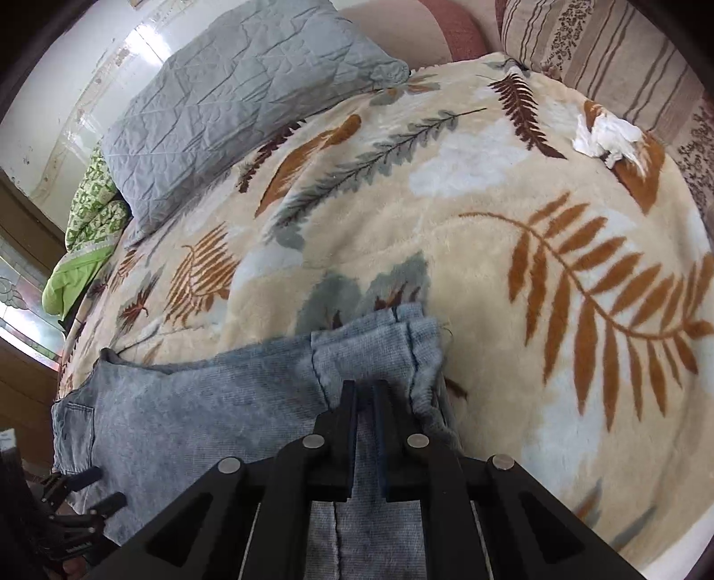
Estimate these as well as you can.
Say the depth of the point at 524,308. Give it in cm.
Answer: 12.1 cm
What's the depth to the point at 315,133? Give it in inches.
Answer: 12.7 in
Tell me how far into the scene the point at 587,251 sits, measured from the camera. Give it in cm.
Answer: 11.7 cm
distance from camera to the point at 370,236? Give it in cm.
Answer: 18.7 cm
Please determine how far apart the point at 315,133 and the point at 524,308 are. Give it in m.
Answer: 0.354 m
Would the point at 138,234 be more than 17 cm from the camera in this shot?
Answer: Yes
